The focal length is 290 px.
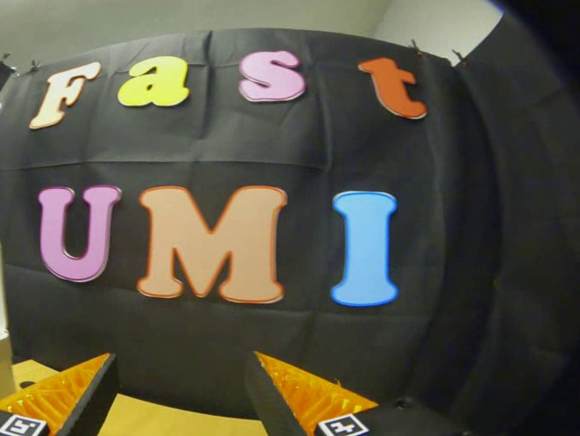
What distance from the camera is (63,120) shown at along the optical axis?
65.5 centimetres

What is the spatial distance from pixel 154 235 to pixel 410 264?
0.587 m

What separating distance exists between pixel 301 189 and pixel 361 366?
464 mm

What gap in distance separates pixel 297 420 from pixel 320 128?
0.677m

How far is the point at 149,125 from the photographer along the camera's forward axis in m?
0.653

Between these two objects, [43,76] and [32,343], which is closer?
[32,343]

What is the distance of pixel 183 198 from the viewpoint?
24.13 inches

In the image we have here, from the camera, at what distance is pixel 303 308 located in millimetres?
587

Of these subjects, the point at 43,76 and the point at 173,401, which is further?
the point at 43,76

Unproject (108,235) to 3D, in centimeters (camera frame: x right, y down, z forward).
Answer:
(-42.3, 3.8, 58.5)

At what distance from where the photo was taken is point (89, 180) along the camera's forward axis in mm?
611

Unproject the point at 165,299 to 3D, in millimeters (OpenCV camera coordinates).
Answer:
(-266, 202, 568)

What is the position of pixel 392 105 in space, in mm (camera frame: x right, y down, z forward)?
(309, -343, 710)

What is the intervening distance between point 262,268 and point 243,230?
3.88 inches

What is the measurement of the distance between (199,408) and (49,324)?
1.608 feet

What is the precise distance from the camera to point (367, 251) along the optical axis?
620 mm

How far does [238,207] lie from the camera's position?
61.7 cm

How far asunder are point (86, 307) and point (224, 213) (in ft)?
1.432

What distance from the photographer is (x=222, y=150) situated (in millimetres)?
644

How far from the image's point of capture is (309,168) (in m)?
0.648

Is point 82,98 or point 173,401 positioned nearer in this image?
point 173,401
